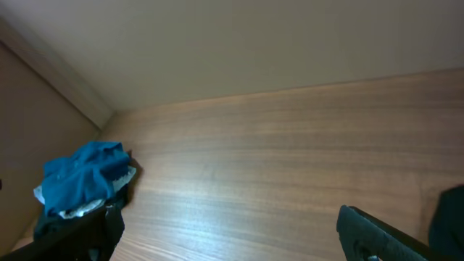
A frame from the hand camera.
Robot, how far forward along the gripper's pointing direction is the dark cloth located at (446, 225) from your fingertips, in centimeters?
19 cm.

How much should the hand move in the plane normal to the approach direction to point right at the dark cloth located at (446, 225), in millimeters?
331 mm to the right, then 211 mm down.

